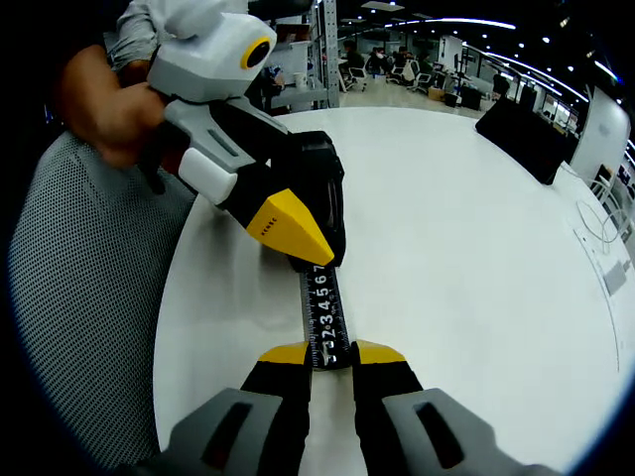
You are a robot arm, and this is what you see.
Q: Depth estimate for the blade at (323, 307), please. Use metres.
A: 0.131 metres.
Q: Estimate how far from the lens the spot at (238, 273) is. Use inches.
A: 6.5 inches.
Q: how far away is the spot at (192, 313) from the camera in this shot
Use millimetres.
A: 141 millimetres.
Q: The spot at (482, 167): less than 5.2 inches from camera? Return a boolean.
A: False
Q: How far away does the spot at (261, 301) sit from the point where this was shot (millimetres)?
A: 147 millimetres.
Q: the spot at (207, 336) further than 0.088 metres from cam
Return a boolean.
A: True
